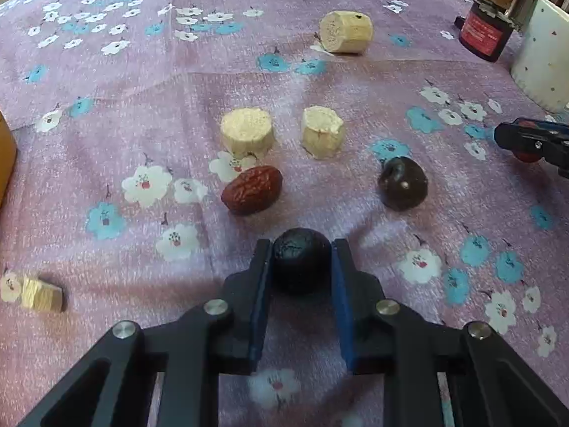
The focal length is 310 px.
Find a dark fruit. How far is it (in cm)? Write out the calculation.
Pixel: (403, 179)
Edge pixels: (402, 157), (402, 210)
Size in the image = 210 − 157 = 53 px
Real size ≈ 2.7 cm
Depth = focal length × real size ÷ size in the image = 310 × 2.7 ÷ 53 = 15.8 cm
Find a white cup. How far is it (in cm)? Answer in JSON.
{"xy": [552, 60], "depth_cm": 21.4}
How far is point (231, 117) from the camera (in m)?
0.157
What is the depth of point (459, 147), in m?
0.190
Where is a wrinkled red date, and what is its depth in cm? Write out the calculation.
Pixel: (256, 188)
Edge pixels: (230, 210), (278, 170)
Size in the image = √((278 − 230)² + (210 − 170)²) = 62 px
Real size ≈ 2.9 cm
Depth = focal length × real size ÷ size in the image = 310 × 2.9 ÷ 62 = 14.5 cm
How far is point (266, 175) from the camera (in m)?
0.141
